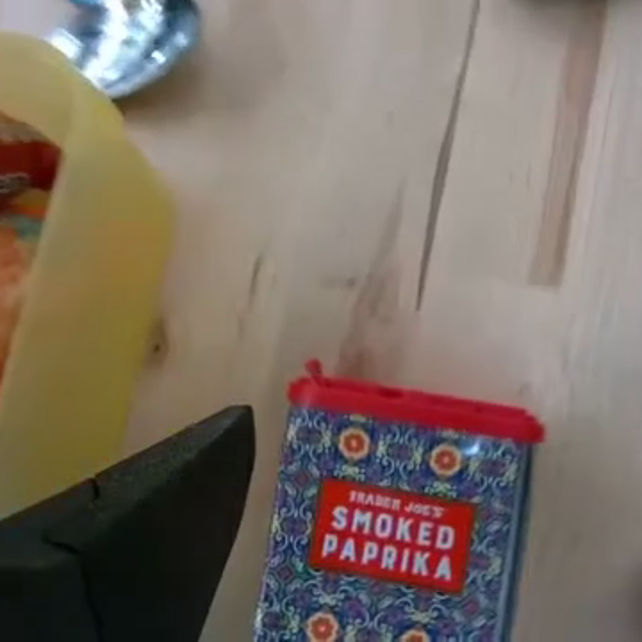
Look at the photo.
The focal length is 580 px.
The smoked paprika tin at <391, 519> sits 4 cm from the gripper's fingertips.
